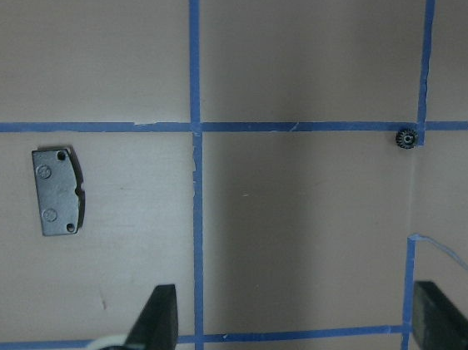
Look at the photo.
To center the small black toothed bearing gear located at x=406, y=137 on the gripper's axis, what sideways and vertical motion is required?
5.6 inches to the right and 1.7 inches up
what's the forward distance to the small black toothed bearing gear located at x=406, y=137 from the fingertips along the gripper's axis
10.4 inches
